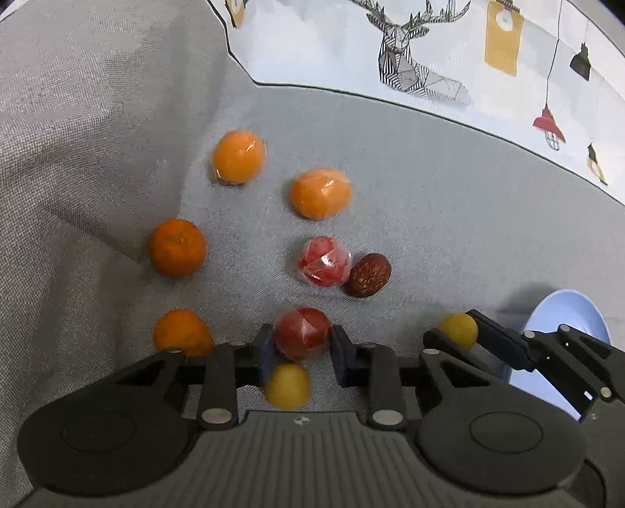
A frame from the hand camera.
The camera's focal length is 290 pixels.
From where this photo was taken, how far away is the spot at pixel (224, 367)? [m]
Approximately 0.083 meters.
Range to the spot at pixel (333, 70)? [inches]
Approximately 10.6 inches.
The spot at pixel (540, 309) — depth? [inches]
Approximately 6.7 inches.
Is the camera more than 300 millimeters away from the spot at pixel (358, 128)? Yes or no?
No.
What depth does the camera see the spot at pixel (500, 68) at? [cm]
Approximately 26.2 centimeters.
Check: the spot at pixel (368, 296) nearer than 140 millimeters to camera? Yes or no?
No.
